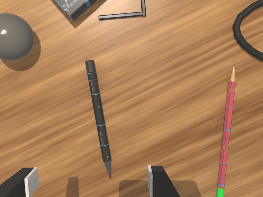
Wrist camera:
Operator: What's the distance between the pen at (x=98, y=114) and the ball at (x=15, y=37)?
a) 0.066m
b) 0.046m
c) 0.097m
d) 0.031m
Robot: c
Operator: Which is closer: point (x=259, y=94), the ball at (x=15, y=37)?
a) the ball at (x=15, y=37)
b) point (x=259, y=94)
Robot: a
Operator: Is the separation between the pencil at (x=226, y=134) and the camera under 0.2m?
a) Yes
b) No
Robot: b
Operator: Can you tell how far the pen at (x=98, y=114) is from the camera?
a) 0.122m
b) 0.452m
c) 0.235m
d) 0.871m
Robot: c
Operator: If you measured straight from point (x=190, y=154) to the hex key at (x=126, y=14) with a ruler, what would you get?
a) 0.072m
b) 0.153m
Robot: b
Operator: depth from camera for the hex key at (x=126, y=14)
a) 0.104m
b) 0.022m
c) 0.047m
d) 0.226m
Robot: d
Operator: Estimate, in the real 3D scene, the distance from the pencil at (x=226, y=134) to point (x=1, y=168).
a) 0.129m
b) 0.229m
Robot: b
Operator: Compute the depth of point (x=190, y=154) in camera coordinates.
a) 0.098m
b) 0.252m
c) 0.061m
d) 0.157m
Robot: b
